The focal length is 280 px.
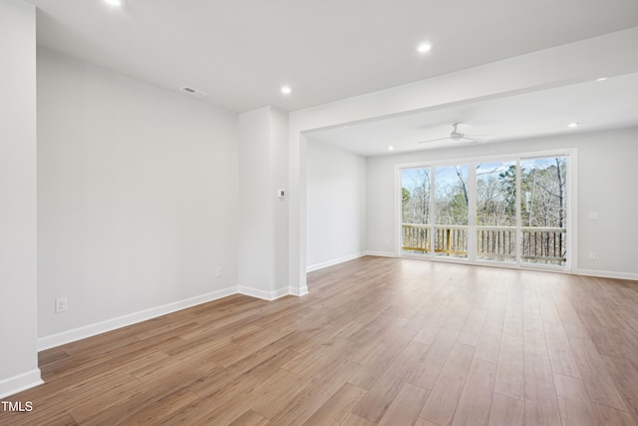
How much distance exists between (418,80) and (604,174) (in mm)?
4624

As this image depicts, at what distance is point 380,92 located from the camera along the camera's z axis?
3.41m

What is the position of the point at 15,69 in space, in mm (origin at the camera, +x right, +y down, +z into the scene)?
(-2083, -985, 1947)

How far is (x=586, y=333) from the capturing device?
2795 mm

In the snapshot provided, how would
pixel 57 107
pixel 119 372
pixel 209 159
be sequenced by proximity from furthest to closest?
pixel 209 159, pixel 57 107, pixel 119 372

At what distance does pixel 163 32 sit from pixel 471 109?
378 centimetres

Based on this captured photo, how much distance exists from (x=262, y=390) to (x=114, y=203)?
7.90 feet

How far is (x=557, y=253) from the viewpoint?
224 inches

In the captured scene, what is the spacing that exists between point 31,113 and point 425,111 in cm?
352

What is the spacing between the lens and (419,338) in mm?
2701

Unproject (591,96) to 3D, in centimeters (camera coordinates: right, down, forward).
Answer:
(345, -148, 359)

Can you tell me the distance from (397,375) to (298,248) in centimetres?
235

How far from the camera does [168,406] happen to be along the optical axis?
5.79 feet

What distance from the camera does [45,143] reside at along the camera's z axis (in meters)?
2.50

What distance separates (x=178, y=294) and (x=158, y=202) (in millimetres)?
1166

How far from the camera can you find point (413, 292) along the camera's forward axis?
4.19 m

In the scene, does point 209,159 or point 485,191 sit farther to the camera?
point 485,191

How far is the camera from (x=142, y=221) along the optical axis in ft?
10.4

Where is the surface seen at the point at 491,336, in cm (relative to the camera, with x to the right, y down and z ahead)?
(167, 119, 274)

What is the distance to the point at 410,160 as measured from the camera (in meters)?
7.11

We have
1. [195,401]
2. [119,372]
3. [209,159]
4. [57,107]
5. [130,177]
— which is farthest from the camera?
[209,159]

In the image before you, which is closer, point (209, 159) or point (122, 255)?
point (122, 255)

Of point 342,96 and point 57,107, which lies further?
point 342,96
